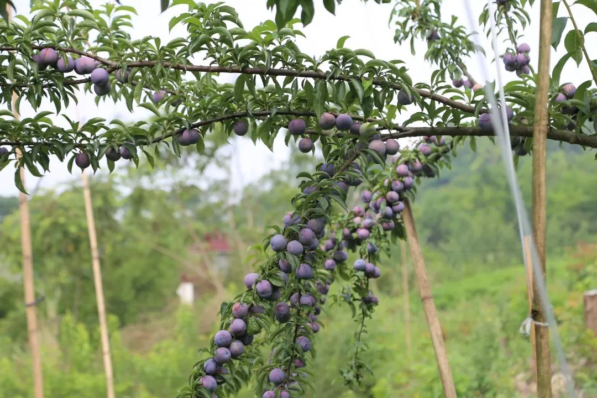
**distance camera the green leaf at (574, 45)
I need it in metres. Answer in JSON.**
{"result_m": 2.01}

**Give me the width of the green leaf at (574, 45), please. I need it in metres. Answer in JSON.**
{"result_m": 0.04}

